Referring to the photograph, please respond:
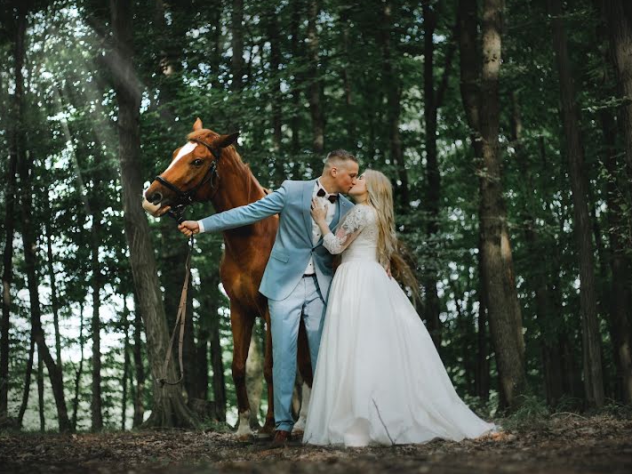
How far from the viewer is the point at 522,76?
18238 mm

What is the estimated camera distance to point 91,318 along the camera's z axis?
21.2m

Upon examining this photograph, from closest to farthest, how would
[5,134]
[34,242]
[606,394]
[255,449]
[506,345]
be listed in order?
[255,449]
[506,345]
[5,134]
[34,242]
[606,394]

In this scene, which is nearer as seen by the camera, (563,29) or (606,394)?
(563,29)

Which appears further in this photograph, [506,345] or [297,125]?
[297,125]

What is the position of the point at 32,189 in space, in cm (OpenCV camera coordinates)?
(-625, -104, 1685)

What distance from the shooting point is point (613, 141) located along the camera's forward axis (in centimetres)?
1910

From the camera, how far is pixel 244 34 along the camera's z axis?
1607 cm

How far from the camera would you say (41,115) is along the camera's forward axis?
1626 cm

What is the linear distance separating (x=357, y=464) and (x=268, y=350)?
3.21 m

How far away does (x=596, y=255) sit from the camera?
22462 mm

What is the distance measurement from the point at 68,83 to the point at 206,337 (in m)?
8.41

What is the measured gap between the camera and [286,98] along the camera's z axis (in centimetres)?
1676

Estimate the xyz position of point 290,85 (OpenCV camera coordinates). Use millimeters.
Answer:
(-532, -3123, 15742)

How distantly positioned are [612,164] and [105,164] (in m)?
11.7

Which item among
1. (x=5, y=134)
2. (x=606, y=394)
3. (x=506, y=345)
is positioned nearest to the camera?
(x=506, y=345)

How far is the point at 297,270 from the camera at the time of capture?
759cm

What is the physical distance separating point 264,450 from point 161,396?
4.52 m

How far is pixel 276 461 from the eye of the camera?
5.70m

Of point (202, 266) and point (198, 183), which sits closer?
point (198, 183)

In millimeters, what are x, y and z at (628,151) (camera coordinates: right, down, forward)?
(4120, -1124, 10016)

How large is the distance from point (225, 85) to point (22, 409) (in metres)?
10.8

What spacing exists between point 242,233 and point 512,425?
3801mm
